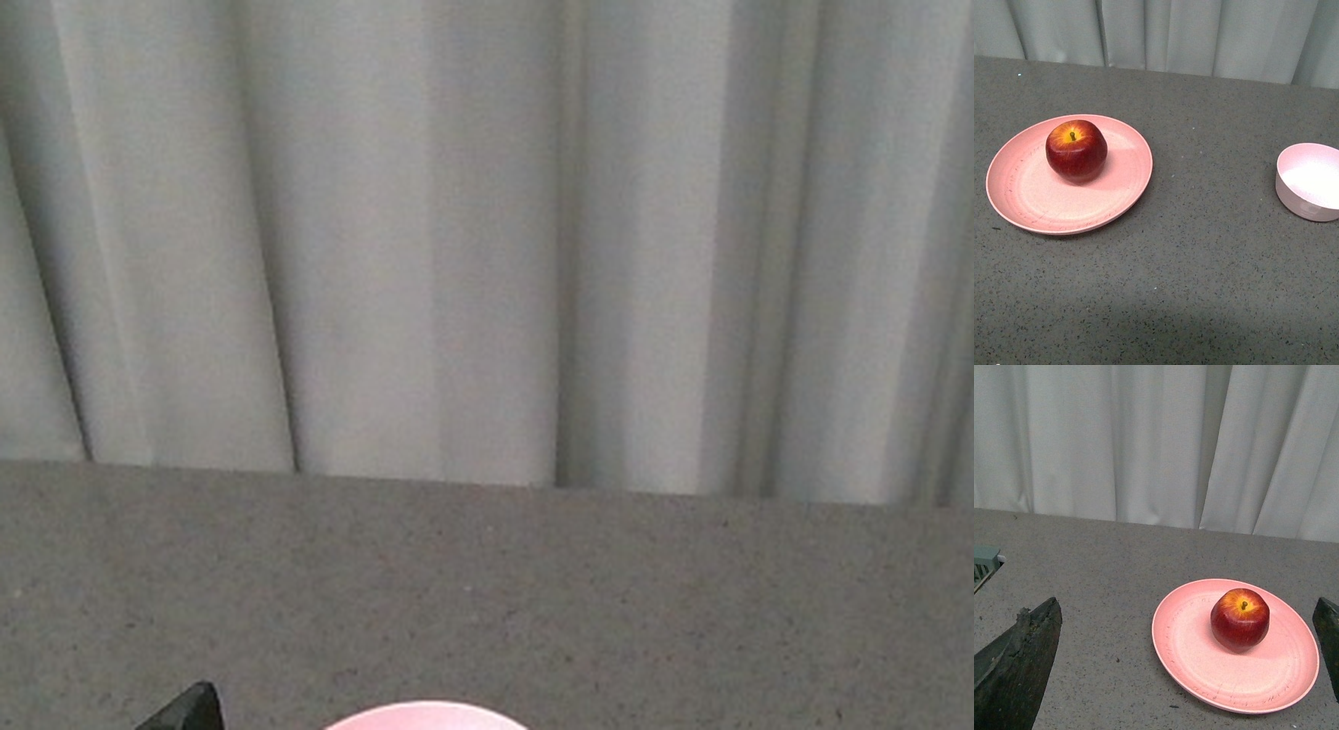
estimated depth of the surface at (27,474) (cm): 73
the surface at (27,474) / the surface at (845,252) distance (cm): 56
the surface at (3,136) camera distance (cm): 65
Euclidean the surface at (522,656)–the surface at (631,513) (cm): 16
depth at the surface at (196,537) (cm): 65
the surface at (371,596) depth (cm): 59
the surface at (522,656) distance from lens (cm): 54
